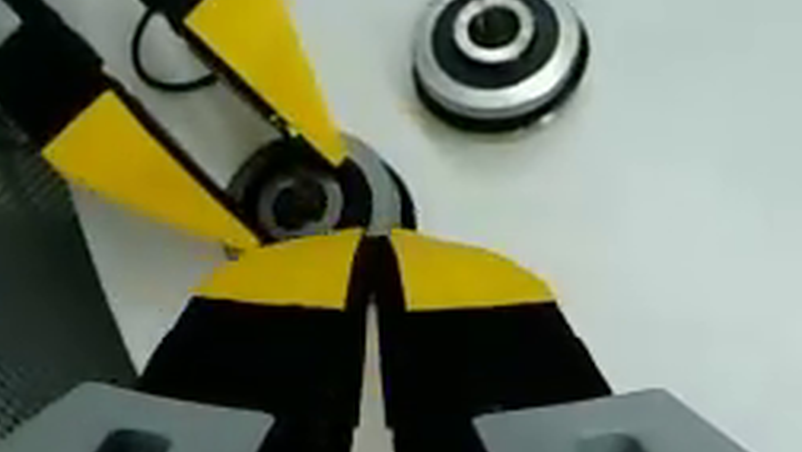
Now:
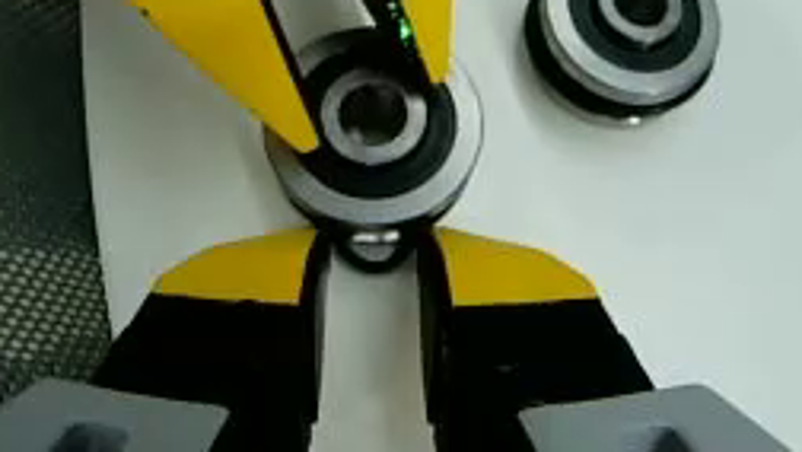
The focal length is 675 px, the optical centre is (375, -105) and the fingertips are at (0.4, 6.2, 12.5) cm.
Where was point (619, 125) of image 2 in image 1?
[518, 135]
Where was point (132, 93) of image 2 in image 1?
[128, 252]
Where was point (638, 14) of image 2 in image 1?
[496, 39]
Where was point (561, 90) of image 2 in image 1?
[458, 125]
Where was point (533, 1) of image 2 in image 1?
[413, 61]
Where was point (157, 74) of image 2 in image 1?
[138, 233]
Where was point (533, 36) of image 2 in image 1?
[421, 90]
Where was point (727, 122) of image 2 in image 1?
[622, 95]
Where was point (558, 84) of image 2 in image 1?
[453, 121]
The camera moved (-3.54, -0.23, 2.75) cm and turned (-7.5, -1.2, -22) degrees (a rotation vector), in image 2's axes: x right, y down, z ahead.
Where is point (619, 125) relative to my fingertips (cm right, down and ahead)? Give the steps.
Same point in image 1: (518, 135)
Lens distortion: too large to triangulate
Depth: about 13.6 cm
Right of the camera: about 5.4 cm
Down from the camera: about 5.1 cm
From the fingertips = (right, down, depth) - fingertips = (5.4, 5.1, 13.6) - (0.4, 6.2, 12.5) = (5.0, -1.1, 1.1) cm
Is that point where the fingertips would close? maybe
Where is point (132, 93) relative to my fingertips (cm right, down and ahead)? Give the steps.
Same point in image 1: (128, 252)
Lens distortion: too large to triangulate
Depth: about 14.1 cm
Right of the camera: about -5.5 cm
Down from the camera: about 4.5 cm
From the fingertips = (right, down, depth) - fingertips = (-5.5, 4.5, 14.1) - (0.4, 6.2, 12.5) = (-5.9, -1.7, 1.6) cm
Is that point where the fingertips would close? no
